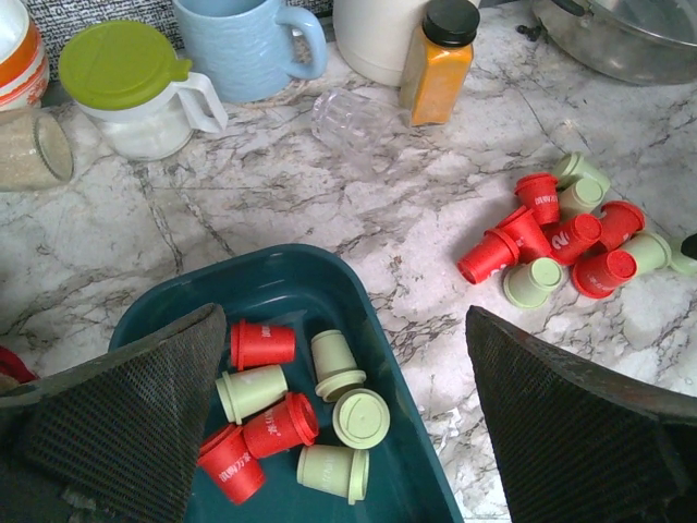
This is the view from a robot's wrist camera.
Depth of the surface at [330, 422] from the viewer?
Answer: ~0.305 metres.
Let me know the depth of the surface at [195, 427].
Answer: ~0.124 metres.
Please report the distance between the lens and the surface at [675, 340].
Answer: ~0.349 metres.
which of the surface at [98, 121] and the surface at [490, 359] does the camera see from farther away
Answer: The surface at [98, 121].
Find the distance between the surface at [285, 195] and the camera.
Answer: ~0.376 metres.
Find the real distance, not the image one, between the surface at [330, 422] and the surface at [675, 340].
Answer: ~0.291 metres.
